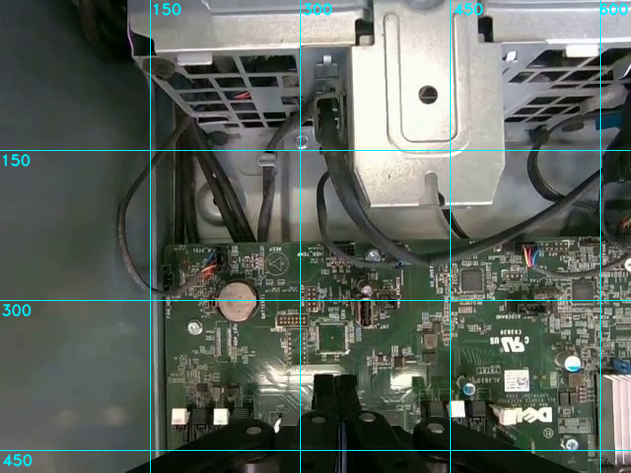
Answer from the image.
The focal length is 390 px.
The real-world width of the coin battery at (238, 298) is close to 0.8 inches.
